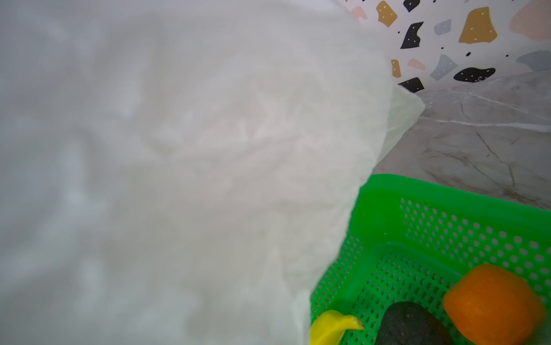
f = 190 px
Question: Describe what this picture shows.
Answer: A crumpled white sheet fills much of the view, beside a green perforated basket holding a yellow item, a dark item and an orange one on a grey marbled surface, with a speckled terrazzo-style pattern behind.

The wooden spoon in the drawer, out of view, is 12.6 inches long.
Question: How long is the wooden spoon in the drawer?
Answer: The wooden spoon is 12.6 inches long.

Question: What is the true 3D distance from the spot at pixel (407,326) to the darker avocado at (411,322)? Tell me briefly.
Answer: About 0.5 cm, straight-line.

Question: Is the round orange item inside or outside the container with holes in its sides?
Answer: Inside

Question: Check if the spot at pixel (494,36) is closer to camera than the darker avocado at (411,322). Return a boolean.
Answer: False

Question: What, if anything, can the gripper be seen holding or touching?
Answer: Can't tell; no gripper is clearly visible

